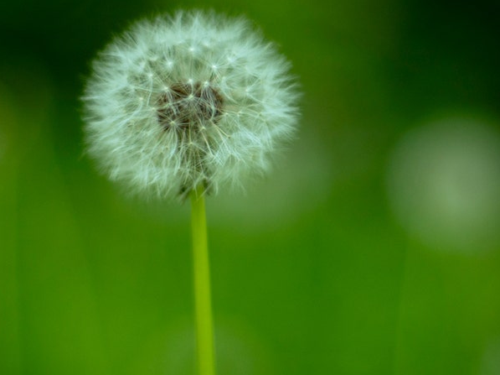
| width across the dark center of seed head at (x=189, y=107) | 14 millimeters. |
| the dark center of seed head at (x=189, y=107) camera depth | 159 millimeters. |
